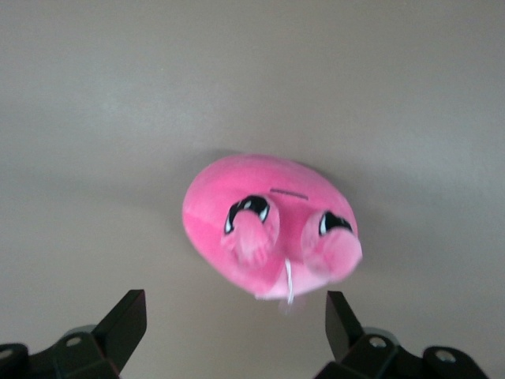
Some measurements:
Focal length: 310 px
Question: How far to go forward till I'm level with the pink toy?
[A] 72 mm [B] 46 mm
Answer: A

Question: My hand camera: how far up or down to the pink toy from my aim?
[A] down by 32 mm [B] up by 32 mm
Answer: B

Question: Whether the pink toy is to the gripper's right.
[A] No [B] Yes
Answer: B

